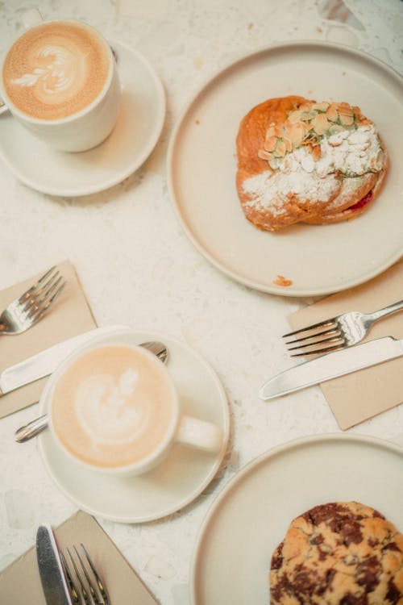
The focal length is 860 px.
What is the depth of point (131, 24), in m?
0.764
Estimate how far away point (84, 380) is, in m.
0.621
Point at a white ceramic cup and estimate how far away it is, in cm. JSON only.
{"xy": [176, 420], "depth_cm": 60.4}
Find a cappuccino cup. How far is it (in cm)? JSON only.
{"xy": [119, 409], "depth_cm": 61.5}
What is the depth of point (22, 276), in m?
0.735
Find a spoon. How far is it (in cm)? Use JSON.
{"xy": [43, 419], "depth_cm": 65.1}
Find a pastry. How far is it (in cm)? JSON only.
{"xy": [307, 162], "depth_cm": 68.3}
